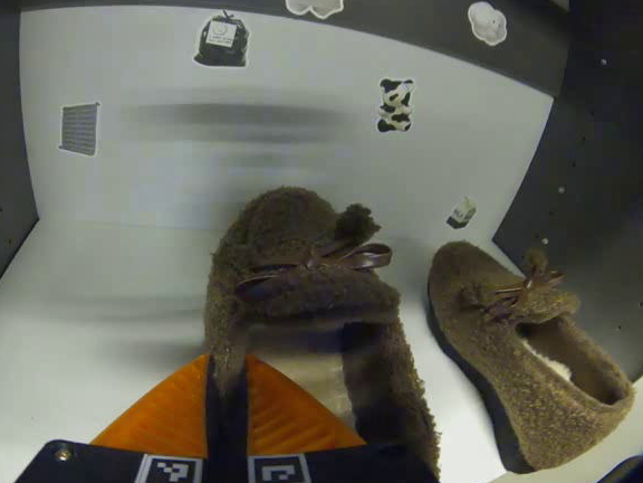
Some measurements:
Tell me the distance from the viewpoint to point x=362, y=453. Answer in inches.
2.9 in
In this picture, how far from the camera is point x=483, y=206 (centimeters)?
37.2 cm
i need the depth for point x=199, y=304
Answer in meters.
0.224 m
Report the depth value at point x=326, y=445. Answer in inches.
3.3 in
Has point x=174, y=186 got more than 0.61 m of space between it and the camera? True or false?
False
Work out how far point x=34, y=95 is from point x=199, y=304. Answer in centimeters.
21.2 cm
